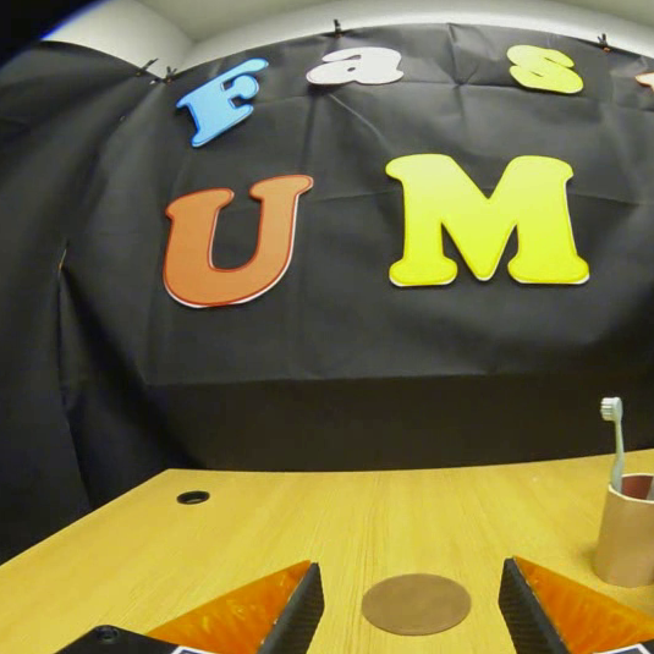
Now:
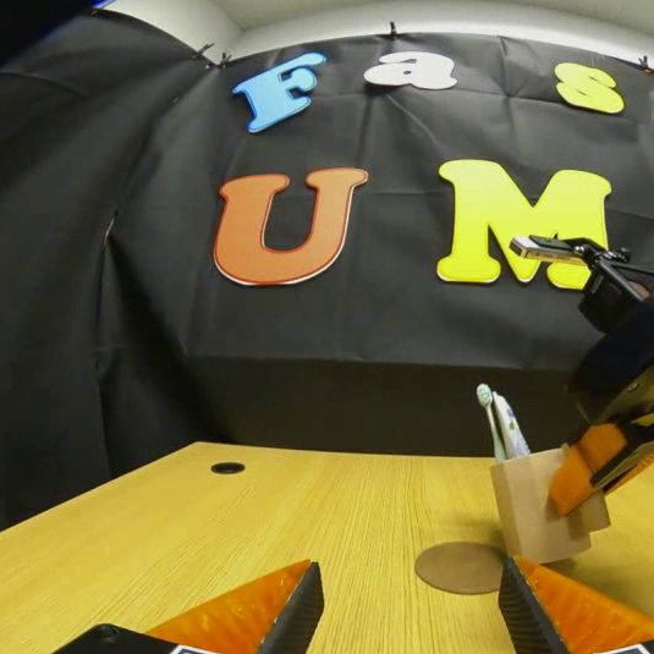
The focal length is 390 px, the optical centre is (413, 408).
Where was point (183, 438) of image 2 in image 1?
[155, 467]
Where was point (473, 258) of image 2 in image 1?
[427, 259]
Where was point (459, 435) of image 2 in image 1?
[423, 449]
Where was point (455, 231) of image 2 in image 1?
[406, 232]
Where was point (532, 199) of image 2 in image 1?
[487, 191]
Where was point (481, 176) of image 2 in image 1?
[430, 171]
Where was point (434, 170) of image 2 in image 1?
[381, 169]
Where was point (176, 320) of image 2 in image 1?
[134, 349]
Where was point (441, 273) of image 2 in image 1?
[395, 278]
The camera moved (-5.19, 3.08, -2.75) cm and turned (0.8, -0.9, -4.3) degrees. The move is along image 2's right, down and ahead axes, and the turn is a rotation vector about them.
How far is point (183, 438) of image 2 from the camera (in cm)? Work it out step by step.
In image 1: (155, 467)
Lens distortion: too large to triangulate
Estimated depth ≈ 65.8 cm
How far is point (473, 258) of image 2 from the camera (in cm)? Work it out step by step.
In image 1: (427, 259)
Lens distortion: too large to triangulate
Estimated depth ≈ 62.2 cm
